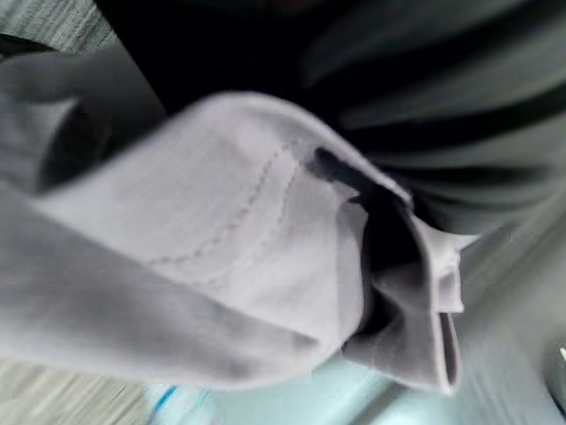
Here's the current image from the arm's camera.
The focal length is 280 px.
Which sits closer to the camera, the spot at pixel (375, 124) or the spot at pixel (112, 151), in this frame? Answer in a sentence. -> Between the spot at pixel (375, 124) and the spot at pixel (112, 151), the one closer to the camera is the spot at pixel (375, 124).
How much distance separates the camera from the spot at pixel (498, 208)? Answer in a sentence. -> The range from the camera to the spot at pixel (498, 208) is 2.4 inches.
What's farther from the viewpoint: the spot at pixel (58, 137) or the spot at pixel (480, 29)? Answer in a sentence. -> Seen from the camera, of the spot at pixel (58, 137) and the spot at pixel (480, 29) the further one is the spot at pixel (58, 137).
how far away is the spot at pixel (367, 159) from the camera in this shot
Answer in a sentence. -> In camera coordinates, the spot at pixel (367, 159) has a depth of 2.5 inches.
